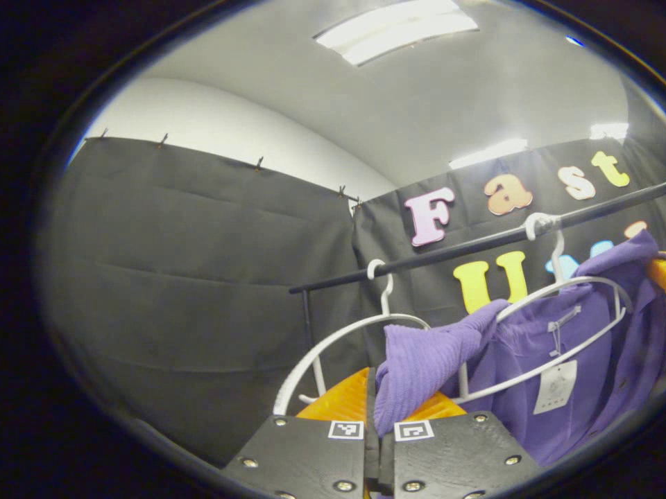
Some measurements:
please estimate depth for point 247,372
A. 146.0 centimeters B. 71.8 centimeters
B

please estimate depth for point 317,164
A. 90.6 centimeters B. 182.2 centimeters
B

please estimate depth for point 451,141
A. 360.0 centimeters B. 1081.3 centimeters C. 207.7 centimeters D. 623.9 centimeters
C

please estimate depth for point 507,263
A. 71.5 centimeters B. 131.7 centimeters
A

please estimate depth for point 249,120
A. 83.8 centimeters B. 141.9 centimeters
B

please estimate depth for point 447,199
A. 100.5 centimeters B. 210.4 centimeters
A

